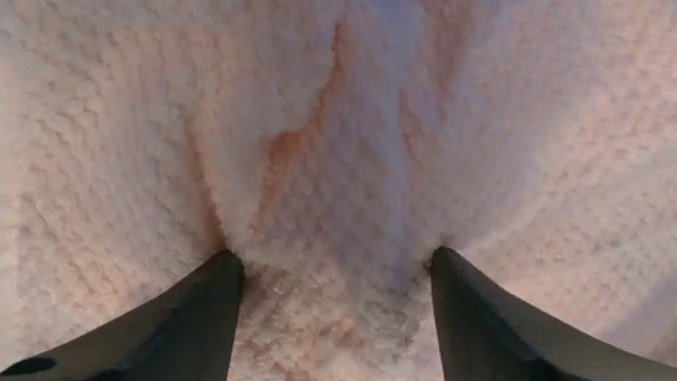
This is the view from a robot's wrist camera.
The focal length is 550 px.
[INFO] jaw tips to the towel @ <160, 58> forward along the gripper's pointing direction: 1.6 centimetres
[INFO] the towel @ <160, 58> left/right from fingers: 3.5 centimetres left
